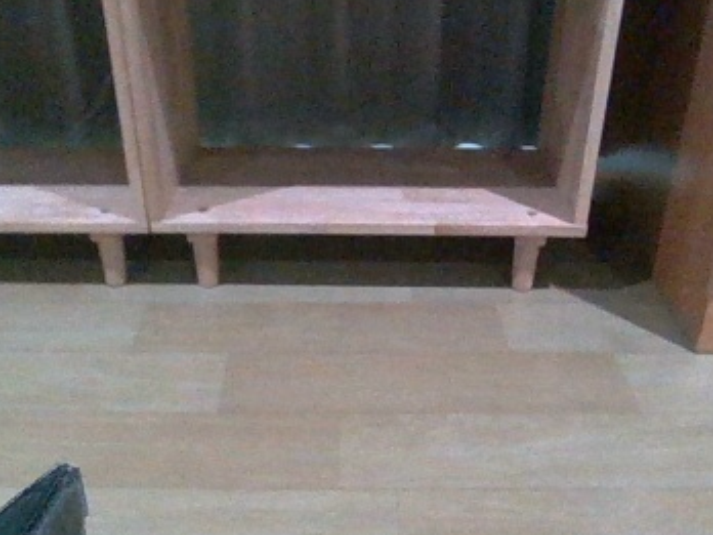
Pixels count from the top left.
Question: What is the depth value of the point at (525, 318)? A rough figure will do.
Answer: 1103 mm

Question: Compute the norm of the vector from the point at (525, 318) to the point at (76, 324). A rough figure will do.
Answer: 600 mm

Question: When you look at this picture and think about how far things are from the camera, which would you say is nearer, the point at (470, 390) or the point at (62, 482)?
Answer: the point at (62, 482)

